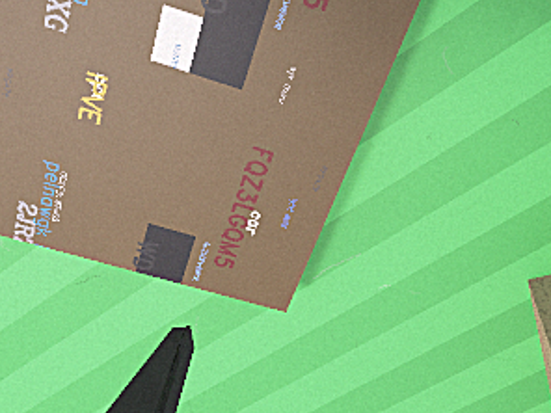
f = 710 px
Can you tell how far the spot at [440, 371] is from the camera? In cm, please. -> 27.3 cm
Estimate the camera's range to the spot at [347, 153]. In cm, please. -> 20.8 cm
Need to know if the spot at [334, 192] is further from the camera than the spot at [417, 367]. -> No
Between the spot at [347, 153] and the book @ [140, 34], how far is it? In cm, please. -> 6.6 cm
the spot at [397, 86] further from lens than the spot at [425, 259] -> No
